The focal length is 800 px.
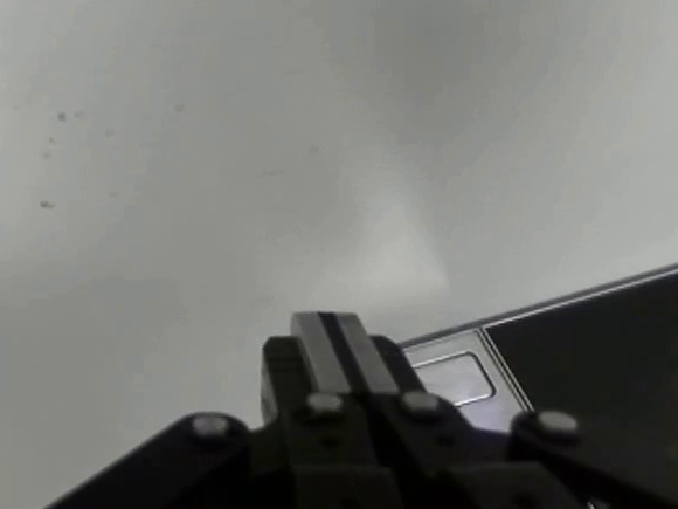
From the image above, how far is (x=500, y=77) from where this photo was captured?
33.1 cm

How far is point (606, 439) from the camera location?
0.414ft

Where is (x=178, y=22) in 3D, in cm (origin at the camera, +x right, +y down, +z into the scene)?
(-5.3, -7.7, 26.1)

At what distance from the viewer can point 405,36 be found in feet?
0.984

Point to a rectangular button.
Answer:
(450,378)

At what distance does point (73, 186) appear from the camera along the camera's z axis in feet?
0.953

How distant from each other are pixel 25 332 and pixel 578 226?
0.267 meters

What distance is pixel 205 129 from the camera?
0.295 m

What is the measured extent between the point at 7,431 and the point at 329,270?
0.182 meters

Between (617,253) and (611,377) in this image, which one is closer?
(611,377)

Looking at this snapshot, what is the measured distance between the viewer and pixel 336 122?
316 mm

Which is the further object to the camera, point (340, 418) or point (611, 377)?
point (611, 377)

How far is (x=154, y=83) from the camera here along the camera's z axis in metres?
0.273

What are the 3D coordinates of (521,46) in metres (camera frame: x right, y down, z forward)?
(0.066, -0.078, 0.323)

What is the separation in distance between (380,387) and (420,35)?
0.626 ft

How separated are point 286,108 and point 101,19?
0.080 m

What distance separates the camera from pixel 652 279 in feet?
1.507

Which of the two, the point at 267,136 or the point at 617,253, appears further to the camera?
the point at 617,253
